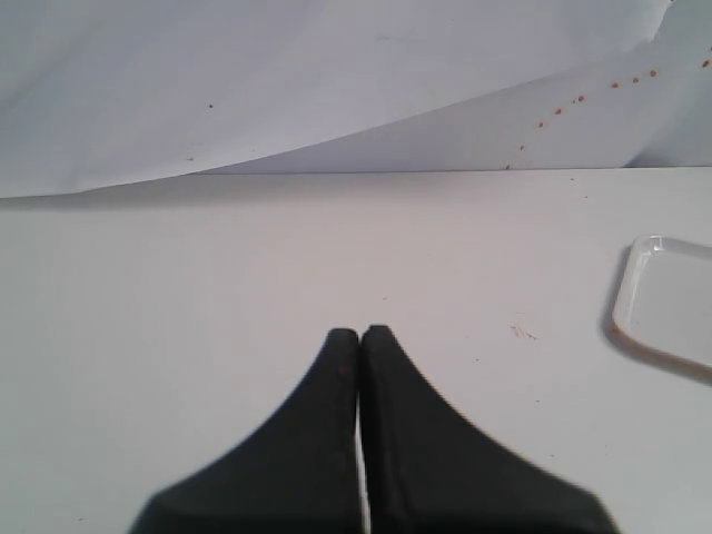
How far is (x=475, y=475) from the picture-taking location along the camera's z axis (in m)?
0.063

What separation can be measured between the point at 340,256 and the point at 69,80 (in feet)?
1.030

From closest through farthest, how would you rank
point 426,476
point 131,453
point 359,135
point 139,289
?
point 426,476 → point 131,453 → point 139,289 → point 359,135

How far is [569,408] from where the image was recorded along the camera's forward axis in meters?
0.349

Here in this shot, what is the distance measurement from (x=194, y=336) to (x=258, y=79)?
27.1 centimetres

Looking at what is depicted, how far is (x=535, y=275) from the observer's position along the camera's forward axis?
1.566 feet

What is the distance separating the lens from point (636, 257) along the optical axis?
1.655ft

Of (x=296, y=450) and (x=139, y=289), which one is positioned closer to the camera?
(x=296, y=450)

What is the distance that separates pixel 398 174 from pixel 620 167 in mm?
292

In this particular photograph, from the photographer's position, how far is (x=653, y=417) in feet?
1.124

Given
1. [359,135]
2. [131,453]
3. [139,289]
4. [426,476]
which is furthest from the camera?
[359,135]

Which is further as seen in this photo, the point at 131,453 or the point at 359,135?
the point at 359,135

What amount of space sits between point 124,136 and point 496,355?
0.428 metres

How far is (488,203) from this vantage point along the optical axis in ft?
1.966

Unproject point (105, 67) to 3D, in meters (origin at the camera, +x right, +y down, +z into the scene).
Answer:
(-0.238, -0.167, 0.528)

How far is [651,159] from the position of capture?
716 millimetres

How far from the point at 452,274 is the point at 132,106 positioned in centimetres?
35.6

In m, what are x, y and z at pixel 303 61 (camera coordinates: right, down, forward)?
(-0.050, -0.177, 0.540)

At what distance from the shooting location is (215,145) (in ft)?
1.916

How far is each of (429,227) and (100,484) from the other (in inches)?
14.14

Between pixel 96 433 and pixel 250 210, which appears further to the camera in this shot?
pixel 250 210

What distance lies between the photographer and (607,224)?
559mm

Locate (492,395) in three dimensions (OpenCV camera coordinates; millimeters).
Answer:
(90, 100, 358)
